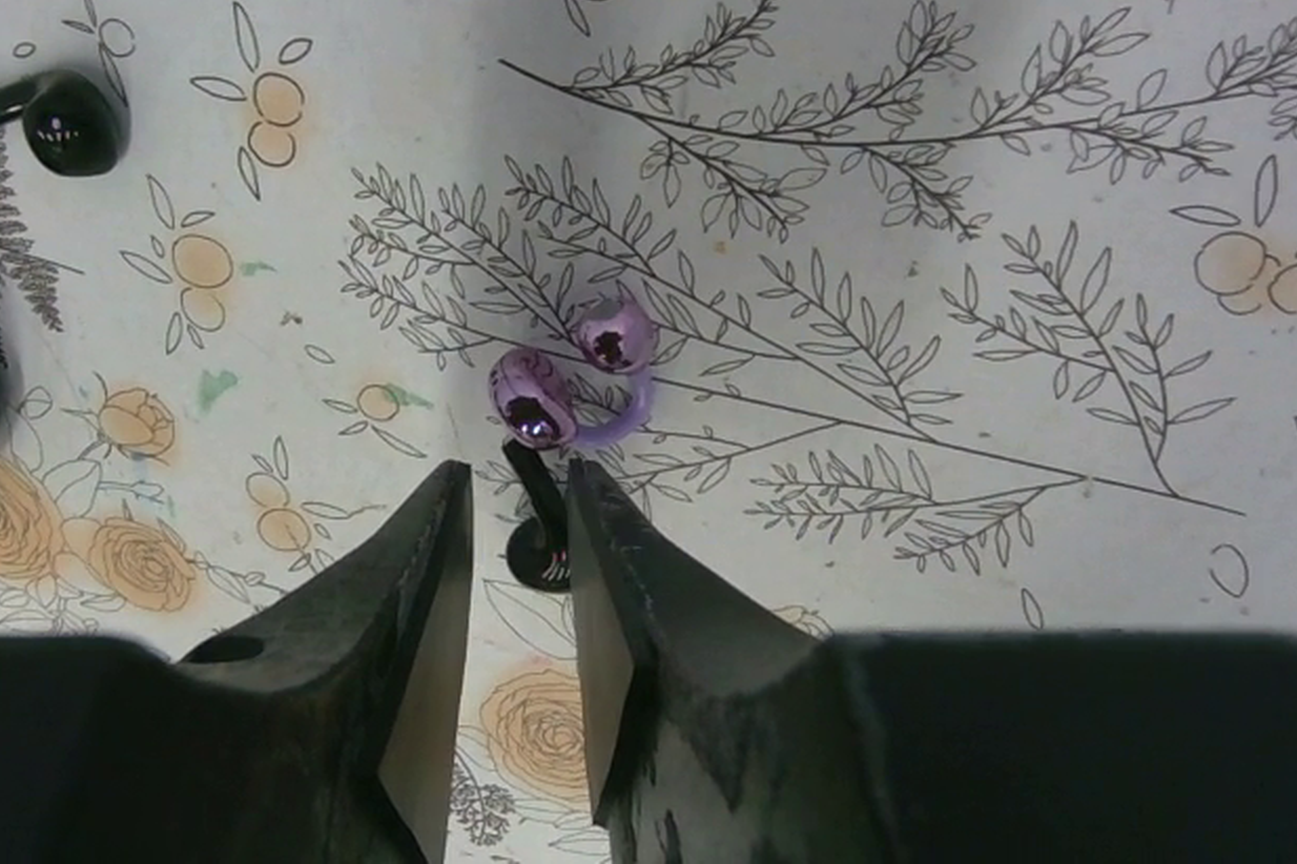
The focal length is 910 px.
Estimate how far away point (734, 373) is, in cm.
15.7
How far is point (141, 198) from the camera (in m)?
0.171
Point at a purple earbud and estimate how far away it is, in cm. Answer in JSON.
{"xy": [616, 328], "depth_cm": 15.5}
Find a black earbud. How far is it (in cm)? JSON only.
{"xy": [59, 106], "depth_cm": 15.5}
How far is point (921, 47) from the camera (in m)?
0.129
